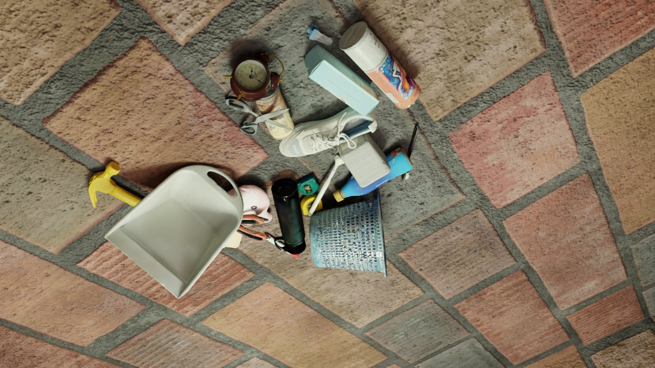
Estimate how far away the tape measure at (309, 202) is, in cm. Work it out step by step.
Edges: (300, 207), (321, 200)
Physical span parallel to the image plane ~ 5.9 cm
Span in the image = sqrt((321 - 300)**2 + (207 - 200)**2) = 22 px
Focal length ~ 470 px
Depth = focal length * physical span / span in the image = 470 * 5.9 / 22 = 126.0 cm
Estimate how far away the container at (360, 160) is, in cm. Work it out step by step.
Edges: (351, 138), (377, 180)
Physical span parallel to the image plane ~ 12.1 cm
Span in the image = sqrt((377 - 351)**2 + (180 - 138)**2) = 49 px
Depth = focal length * physical span / span in the image = 470 * 12.1 / 49 = 116.1 cm
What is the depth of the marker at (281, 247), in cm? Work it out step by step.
Edges: (264, 233), (299, 256)
Physical span parallel to the image plane ~ 12.2 cm
Span in the image = sqrt((299 - 264)**2 + (256 - 233)**2) = 42 px
Depth = focal length * physical span / span in the image = 470 * 12.2 / 42 = 136.5 cm
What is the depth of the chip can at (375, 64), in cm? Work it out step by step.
Edges: (347, 28), (416, 100)
Physical span parallel to the image plane ~ 21.5 cm
Span in the image = sqrt((416 - 347)**2 + (100 - 28)**2) = 100 px
Depth = focal length * physical span / span in the image = 470 * 21.5 / 100 = 101.0 cm
